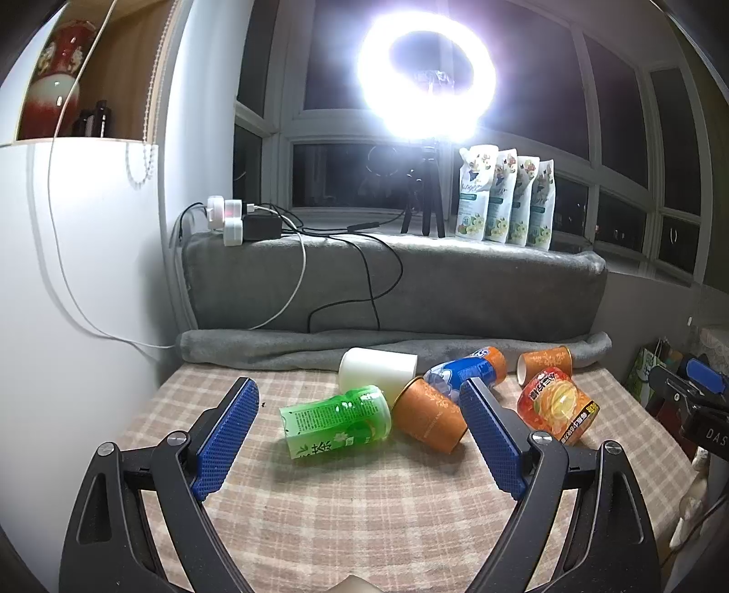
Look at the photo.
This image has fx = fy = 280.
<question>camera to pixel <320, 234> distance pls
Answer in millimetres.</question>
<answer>428 millimetres.</answer>
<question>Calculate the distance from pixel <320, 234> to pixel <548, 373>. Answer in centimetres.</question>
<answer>38.2 centimetres.</answer>
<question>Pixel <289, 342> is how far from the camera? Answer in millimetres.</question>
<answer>423 millimetres.</answer>
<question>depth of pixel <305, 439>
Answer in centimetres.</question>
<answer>25.0 centimetres.</answer>
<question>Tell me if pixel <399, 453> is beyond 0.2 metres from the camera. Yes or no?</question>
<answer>Yes.</answer>
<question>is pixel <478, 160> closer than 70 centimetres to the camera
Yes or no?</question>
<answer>Yes.</answer>
